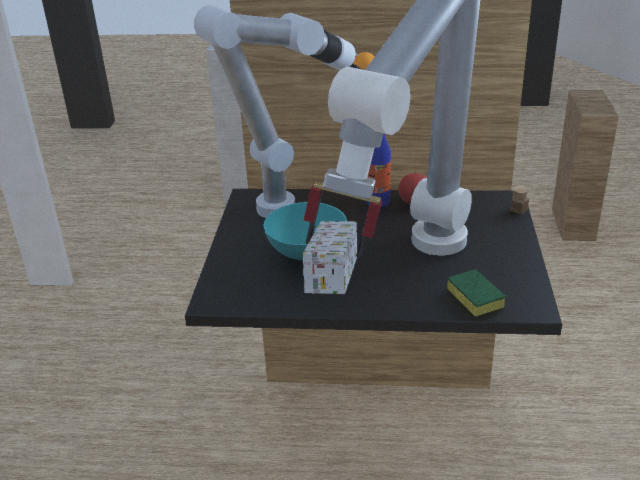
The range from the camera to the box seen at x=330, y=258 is 1.25 metres.
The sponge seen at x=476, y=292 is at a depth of 1.53 metres.
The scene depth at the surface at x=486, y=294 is 1.52 metres.
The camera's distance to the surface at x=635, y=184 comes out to 3.79 metres.
